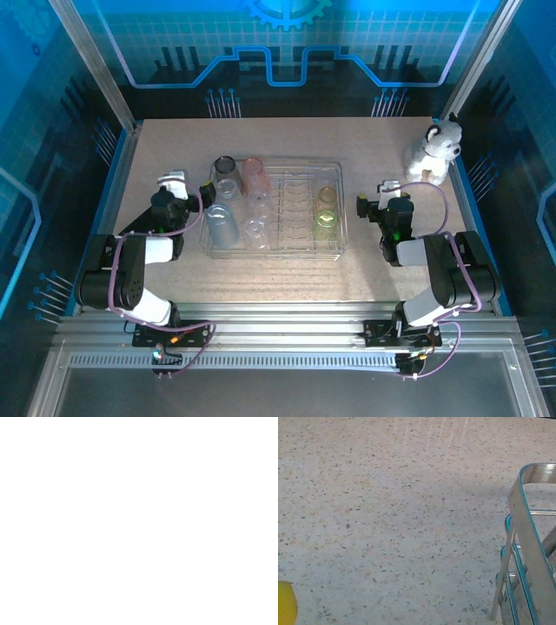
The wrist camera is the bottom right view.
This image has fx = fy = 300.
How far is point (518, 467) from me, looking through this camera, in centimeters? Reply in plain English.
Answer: The camera is separated from point (518, 467) by 35 centimeters.
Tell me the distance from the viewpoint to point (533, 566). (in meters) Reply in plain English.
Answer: Along the camera's viewing axis, point (533, 566) is 0.14 meters out.
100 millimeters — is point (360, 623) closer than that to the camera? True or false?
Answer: false
